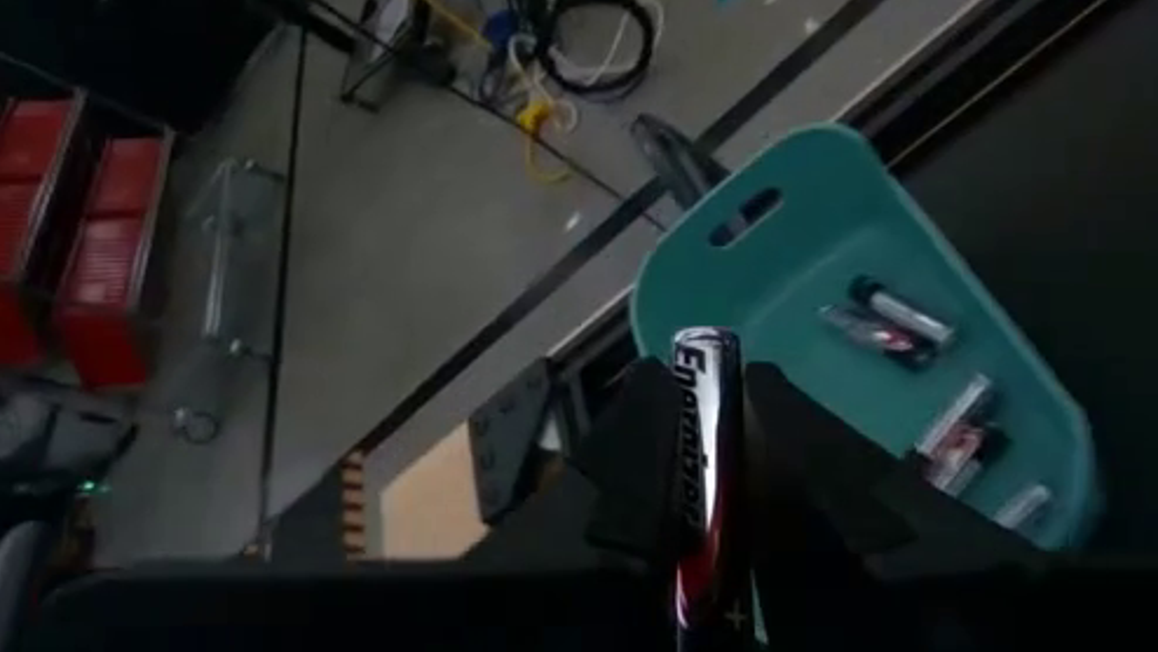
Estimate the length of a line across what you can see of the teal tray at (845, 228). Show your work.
Real size ≈ 14.2 cm
Edges: (689, 213), (1073, 400)
Apparent size = sqrt((1073 - 689)^2 + (400 - 213)^2) = 427 px
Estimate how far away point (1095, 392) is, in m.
0.229
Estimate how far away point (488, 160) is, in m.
2.252
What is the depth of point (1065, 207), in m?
0.258
